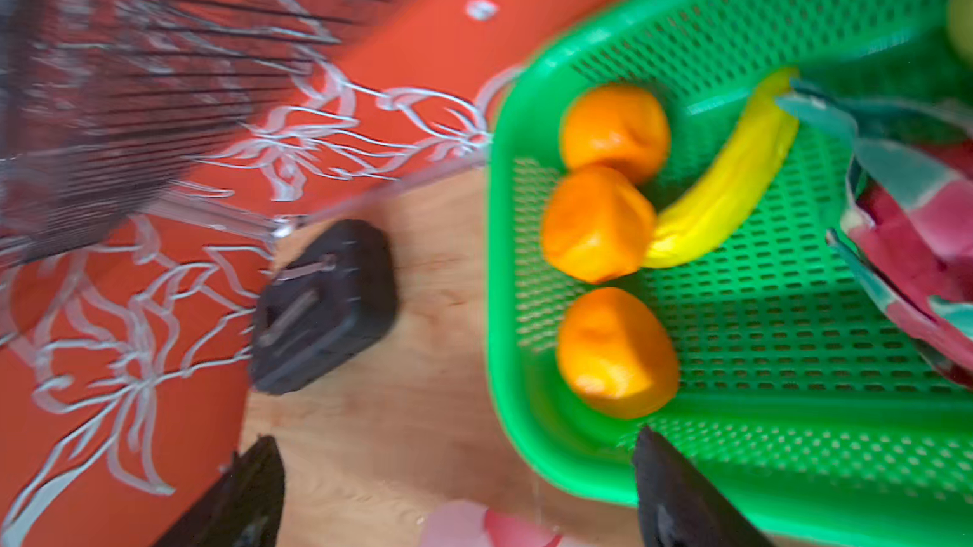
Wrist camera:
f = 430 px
Input: What move in the gripper's own frame would carry the fingertips to the basket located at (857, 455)? Roughly is fine.
Output: 17 centimeters to the right, then 8 centimeters down, then 5 centimeters forward
Input: Could you tell me how far to the left or right the orange fruit located at (615, 355) is from the fingers? Roughly is fine.
Output: 9 centimeters to the right
Input: How far laterally do the gripper fingers have to travel to be aligned with the banana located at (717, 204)? Roughly is fine.
Output: 16 centimeters to the right
Input: how much further does the gripper need to advance to be level with the banana
Roughly is fine.
Output: ~18 centimeters
Input: Checking: how far is the orange fruit located at (615, 355) from my camera right now? Roughly is fine.
Output: ~25 centimeters
